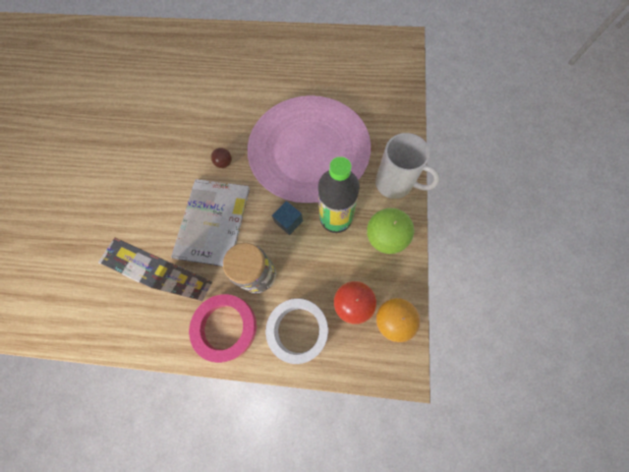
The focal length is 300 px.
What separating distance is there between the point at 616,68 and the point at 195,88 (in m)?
2.016

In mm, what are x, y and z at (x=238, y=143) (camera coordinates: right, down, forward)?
(-169, -206, 672)

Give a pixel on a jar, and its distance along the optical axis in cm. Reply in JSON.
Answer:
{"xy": [249, 267], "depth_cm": 47.1}

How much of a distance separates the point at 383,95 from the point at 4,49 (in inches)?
38.55

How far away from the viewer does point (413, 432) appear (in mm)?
1072

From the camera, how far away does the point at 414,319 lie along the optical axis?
19.12 inches

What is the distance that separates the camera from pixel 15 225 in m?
0.632

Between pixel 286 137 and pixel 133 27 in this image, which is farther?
pixel 133 27

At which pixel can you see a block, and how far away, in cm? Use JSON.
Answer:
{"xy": [287, 217], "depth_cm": 57.0}

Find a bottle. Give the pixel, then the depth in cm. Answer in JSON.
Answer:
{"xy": [337, 196], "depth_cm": 45.5}

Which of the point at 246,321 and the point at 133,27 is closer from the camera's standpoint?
the point at 246,321

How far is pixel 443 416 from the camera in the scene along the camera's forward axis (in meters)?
1.083

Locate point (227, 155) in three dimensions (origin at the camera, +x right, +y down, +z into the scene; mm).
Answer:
(-179, -165, 624)

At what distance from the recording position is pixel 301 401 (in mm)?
1115

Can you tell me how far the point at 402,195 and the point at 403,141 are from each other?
4.19 inches

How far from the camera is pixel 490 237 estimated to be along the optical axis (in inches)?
50.22

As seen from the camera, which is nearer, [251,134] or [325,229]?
[325,229]

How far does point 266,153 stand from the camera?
0.650m

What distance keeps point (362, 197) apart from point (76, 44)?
32.98 inches

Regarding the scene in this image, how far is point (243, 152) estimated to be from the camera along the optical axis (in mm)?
664
